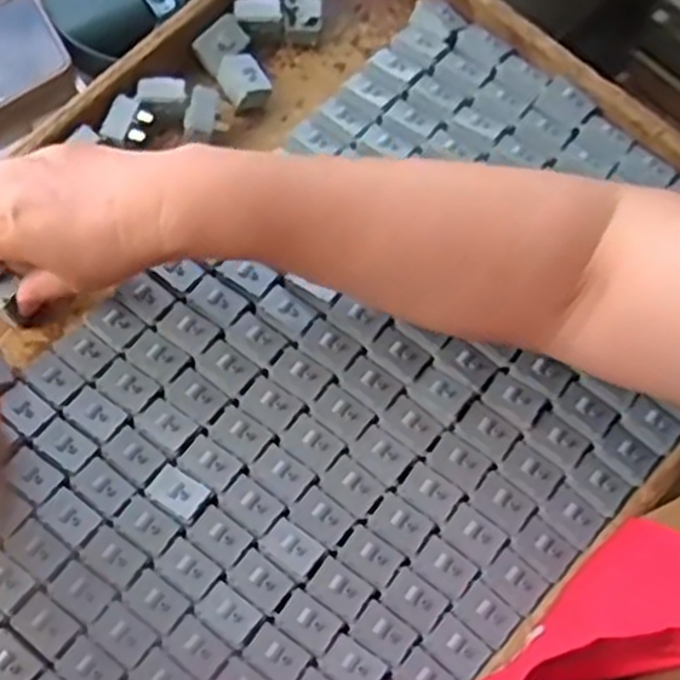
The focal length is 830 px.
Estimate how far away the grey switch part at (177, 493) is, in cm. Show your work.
Edge pixels: (154, 478), (200, 509)
True span ~ 2.9 cm
Span in the image = sqrt((200 - 154)**2 + (509 - 478)**2) = 55 px
Distance from the camera = focal length * true span / span in the image = 830 * 2.9 / 55 = 43.8 cm
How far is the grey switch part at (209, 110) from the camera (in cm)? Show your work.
Edge pixels: (206, 85), (206, 143)
True span ~ 3.5 cm
Span in the image = 143 - 85 = 58 px
Distance from the camera = focal length * true span / span in the image = 830 * 3.5 / 58 = 50.1 cm
